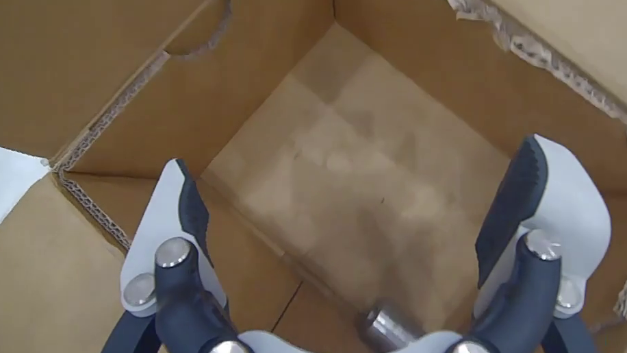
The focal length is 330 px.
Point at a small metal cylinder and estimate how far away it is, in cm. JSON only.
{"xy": [385, 328], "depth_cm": 28.1}
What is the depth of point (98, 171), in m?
0.205
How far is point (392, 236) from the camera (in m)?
0.317
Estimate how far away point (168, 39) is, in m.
0.193
